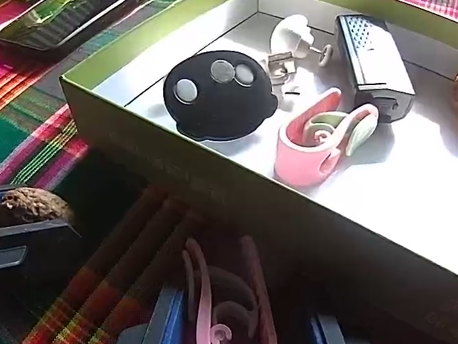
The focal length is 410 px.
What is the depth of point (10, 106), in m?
0.201
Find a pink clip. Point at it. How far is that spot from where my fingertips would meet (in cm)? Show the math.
Where the fingertips would meet: at (241, 303), depth ~ 12.9 cm
Pink clip: at (212, 331), depth ~ 10.9 cm
Ahead = object depth - fingertip depth = 10.9 - 12.9 = -2.0 cm
Right of the fingertips ~ -0.8 cm
Down from the fingertips ~ 0.3 cm
Distance = sqrt(ahead**2 + right**2 + down**2) = sqrt((-2.0)**2 + (-0.8)**2 + 0.3**2) = 2.2 cm
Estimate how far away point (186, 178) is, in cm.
13.6
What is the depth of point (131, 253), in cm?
14.2
